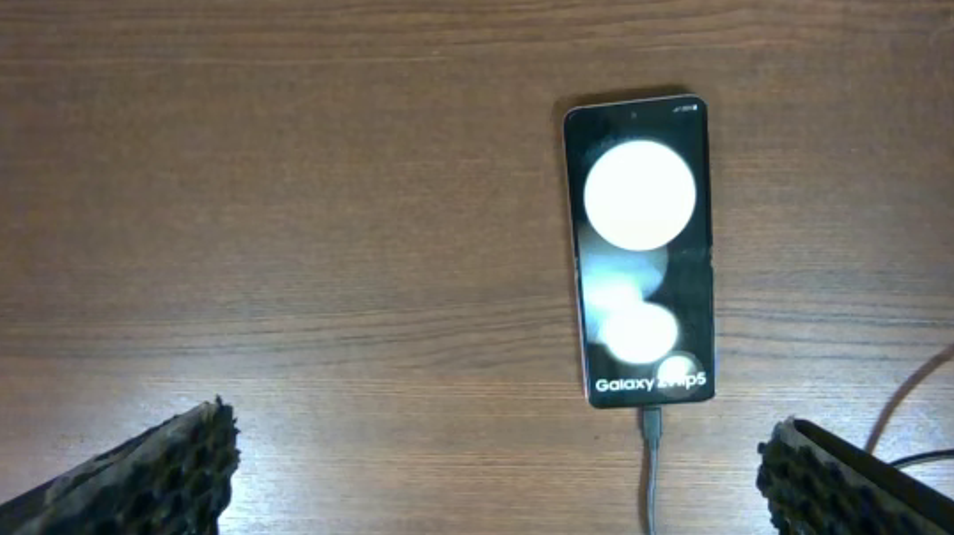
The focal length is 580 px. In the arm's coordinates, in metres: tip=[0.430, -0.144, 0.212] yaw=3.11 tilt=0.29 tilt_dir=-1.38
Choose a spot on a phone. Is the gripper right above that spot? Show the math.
Phone: pixel (635, 142)
Going straight down, the gripper lands at: (538, 234)
Offset right in the picture ~ 0.047 m
Offset up in the picture ~ 0.050 m
Picture right, in the arm's axes = (cos(yaw), sin(yaw)) = (cos(3.11), sin(3.11)) = (-1.000, 0.032)
Picture up, in the arm's axes = (-sin(yaw), cos(yaw)) = (-0.032, -1.000)
Move = offset right * picture right + offset up * picture up = 0.047 * (-1.000, 0.032) + 0.050 * (-0.032, -1.000) = (-0.049, -0.048) m
New position = tip + move = (0.430, -0.144) + (-0.049, -0.048) = (0.381, -0.192) m
Length of the move = sqrt((-0.049)**2 + (-0.048)**2) = 0.069 m
Lined up (within 0.02 m)? 0.069 >= 0.02, so no
